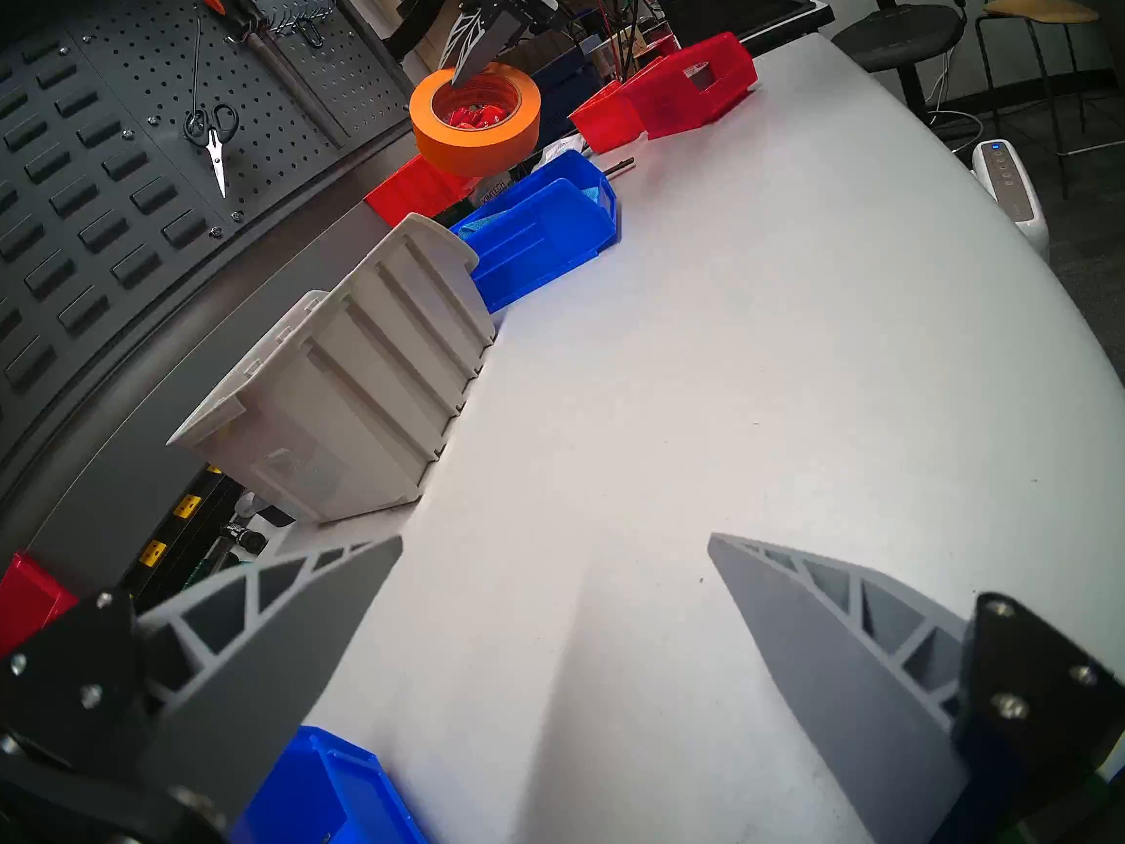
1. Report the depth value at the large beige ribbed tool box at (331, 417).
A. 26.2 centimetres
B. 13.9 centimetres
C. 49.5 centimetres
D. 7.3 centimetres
A. 26.2 centimetres
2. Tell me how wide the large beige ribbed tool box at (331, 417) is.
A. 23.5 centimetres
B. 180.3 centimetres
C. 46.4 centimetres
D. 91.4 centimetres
A. 23.5 centimetres
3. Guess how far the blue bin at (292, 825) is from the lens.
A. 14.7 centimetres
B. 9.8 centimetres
A. 14.7 centimetres
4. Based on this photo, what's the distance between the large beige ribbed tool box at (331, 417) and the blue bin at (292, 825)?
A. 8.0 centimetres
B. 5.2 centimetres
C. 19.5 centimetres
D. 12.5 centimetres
C. 19.5 centimetres
